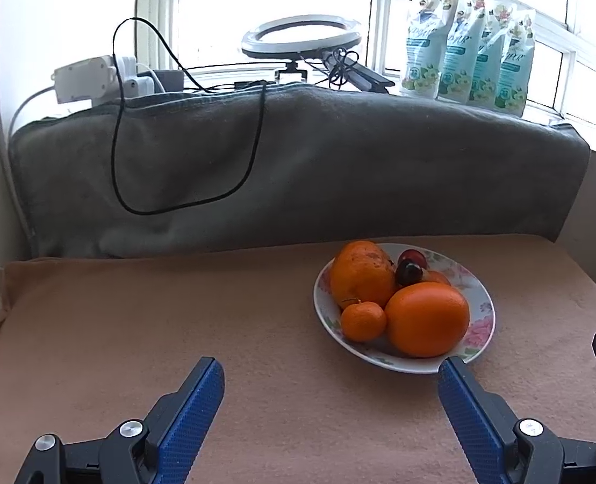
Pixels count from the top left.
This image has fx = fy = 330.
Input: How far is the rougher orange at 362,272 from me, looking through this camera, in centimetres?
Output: It's roughly 27.8 cm from the lens.
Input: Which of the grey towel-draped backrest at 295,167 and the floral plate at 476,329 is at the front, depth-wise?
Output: The floral plate is nearer.
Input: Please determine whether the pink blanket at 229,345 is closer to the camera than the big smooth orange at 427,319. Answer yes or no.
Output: no
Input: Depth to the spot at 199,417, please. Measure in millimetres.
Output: Somewhere near 86 mm.
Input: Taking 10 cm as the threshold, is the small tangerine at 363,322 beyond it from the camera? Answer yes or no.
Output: yes
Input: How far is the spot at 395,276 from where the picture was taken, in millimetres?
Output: Around 288 mm.
